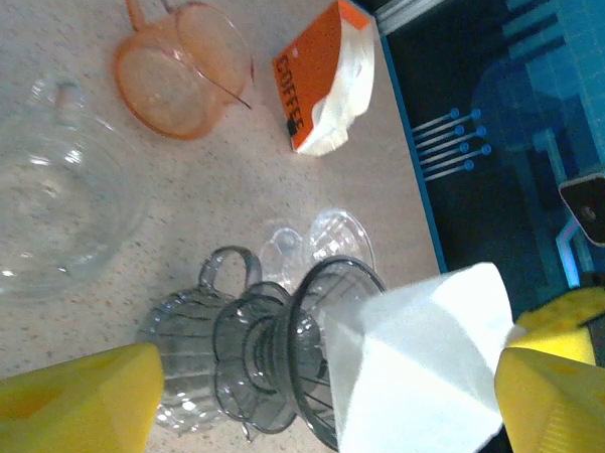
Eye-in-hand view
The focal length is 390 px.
[request] How far past the fingertips, in the pointing direction, is the orange box at (307, 66)? Answer in cm.
[reply] 42.7
[request] From the fingertips, how would one move along the gripper's axes to arrive at the orange cup at (182, 72)? Answer in cm.
[reply] left by 14.8, then up by 2.9, then forward by 34.8
[request] Work out how far left or right the orange box at (307, 66) is from the claw. Answer in cm.
[reply] left by 2.6
[request] on the wrist cam picture how far up or down is the orange box at (307, 66) from where the fingers aim
Answer in cm.
[reply] up by 2.7
